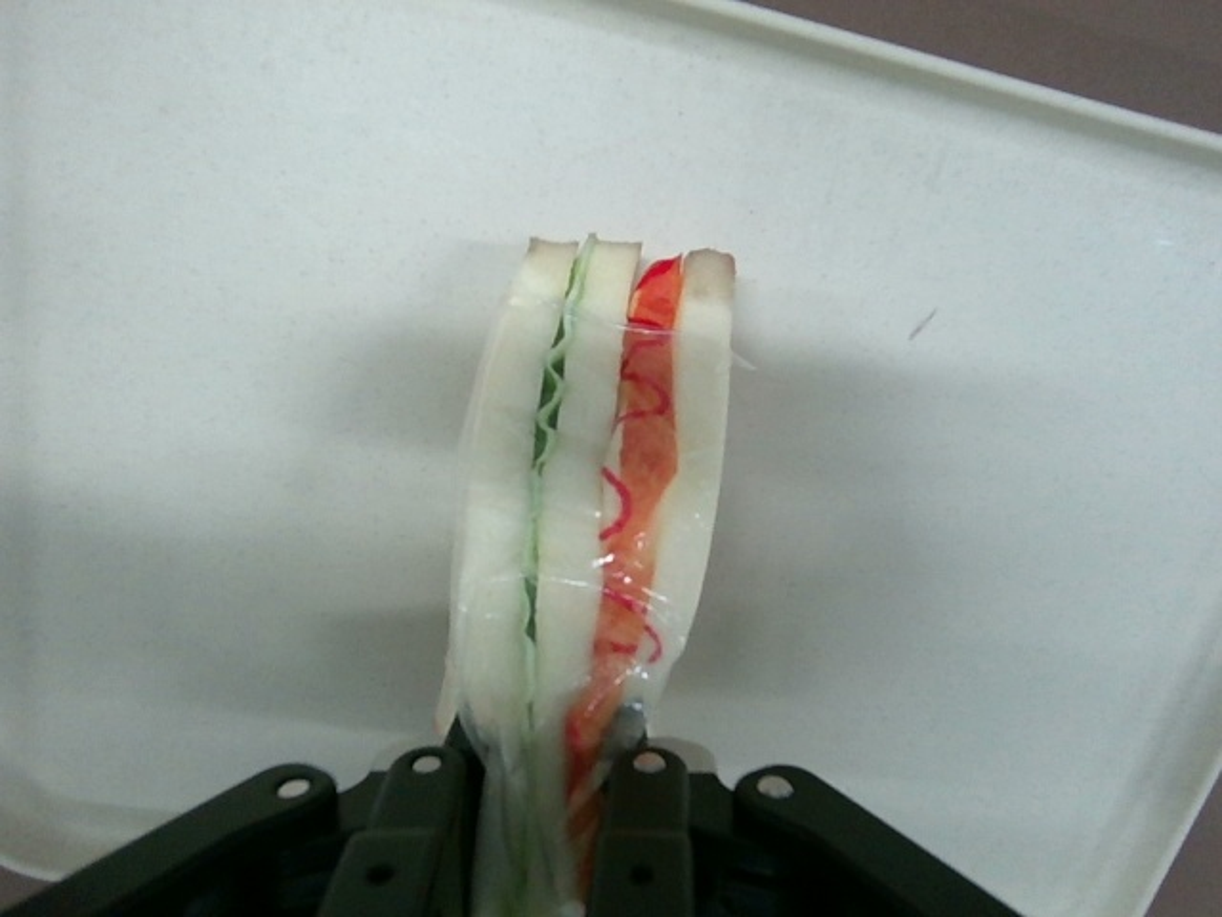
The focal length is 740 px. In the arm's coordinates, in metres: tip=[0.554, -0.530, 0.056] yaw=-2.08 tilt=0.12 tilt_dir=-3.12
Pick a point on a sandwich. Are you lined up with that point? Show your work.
Sandwich: pixel (592, 553)
Going straight down, the gripper lands at: (561, 705)
Offset right in the picture ≈ 0.007 m
Offset up in the picture ≈ 0.046 m
Picture right, in the arm's axes = (cos(yaw), sin(yaw)) = (cos(-2.08), sin(-2.08)) = (-0.487, -0.873)
Picture up, in the arm's axes = (-sin(yaw), cos(yaw)) = (0.873, -0.487)
Move = offset right * picture right + offset up * picture up = 0.007 * (-0.487, -0.873) + 0.046 * (0.873, -0.487) = (0.037, -0.029) m
Target = tip + move = (0.554, -0.530) + (0.037, -0.029) = (0.591, -0.559) m
Length of the move = sqrt(0.037^2 + (-0.029)^2) = 0.047 m
Lined up (within 0.02 m)? 0.047 >= 0.02, so no
